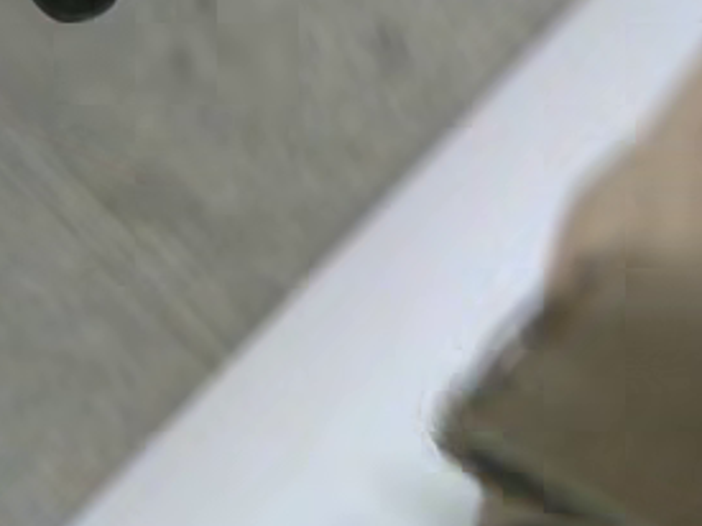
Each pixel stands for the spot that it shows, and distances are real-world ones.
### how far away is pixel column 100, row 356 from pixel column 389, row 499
Approximately 274 mm.

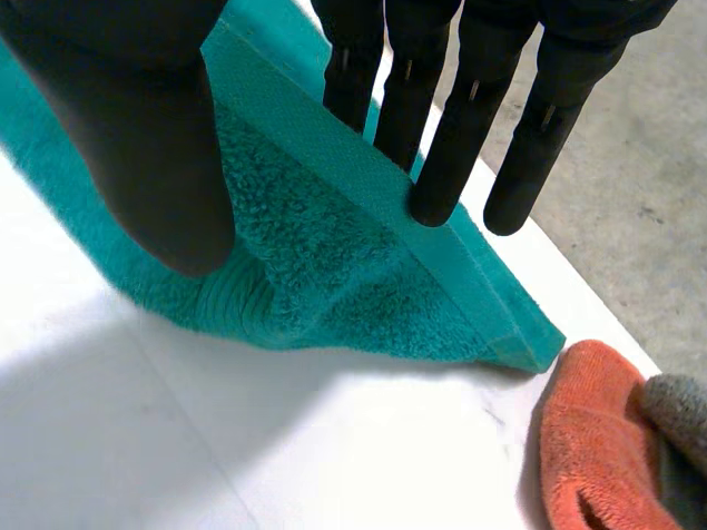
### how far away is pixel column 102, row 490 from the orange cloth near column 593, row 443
Approximately 217 mm.

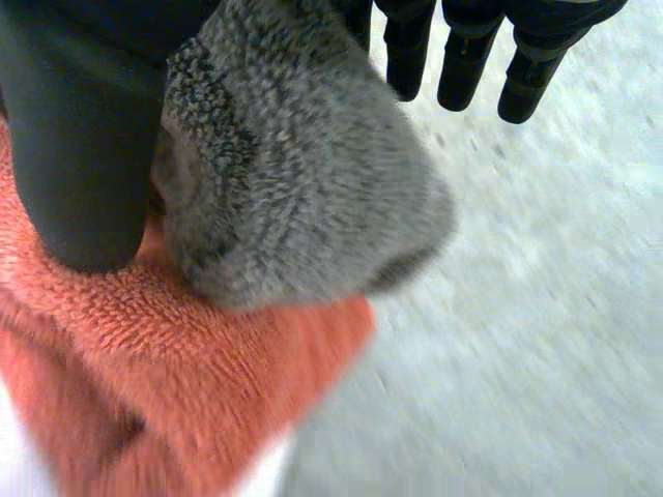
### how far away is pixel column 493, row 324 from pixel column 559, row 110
Approximately 282 mm.

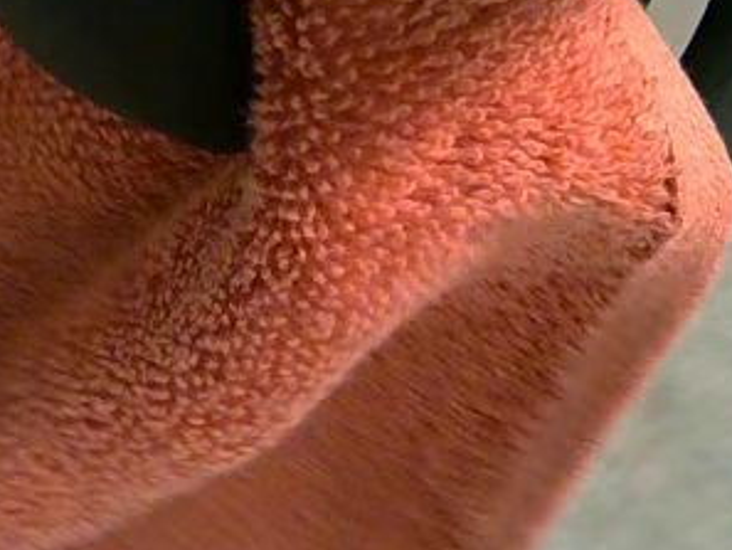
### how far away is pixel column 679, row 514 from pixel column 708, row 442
Approximately 59 mm.

